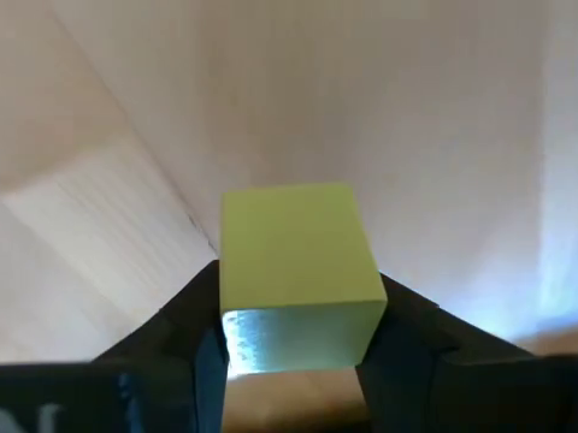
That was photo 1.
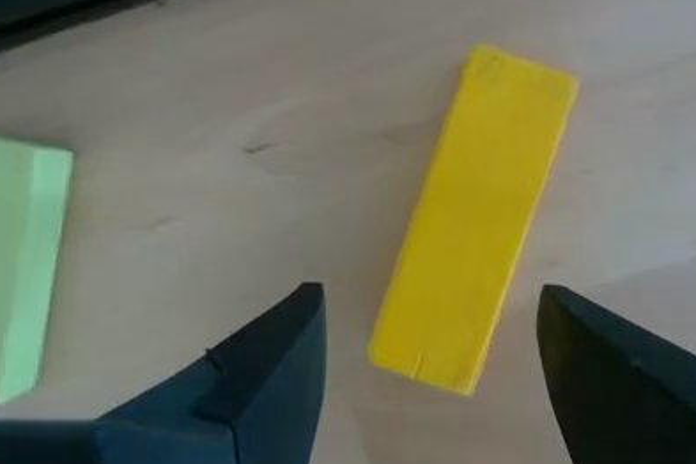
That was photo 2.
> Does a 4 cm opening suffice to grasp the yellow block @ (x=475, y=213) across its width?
Yes.
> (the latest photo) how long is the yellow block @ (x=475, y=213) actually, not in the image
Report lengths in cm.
It's about 7.4 cm long.
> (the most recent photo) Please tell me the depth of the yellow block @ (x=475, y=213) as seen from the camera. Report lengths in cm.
12.5 cm, roughly.
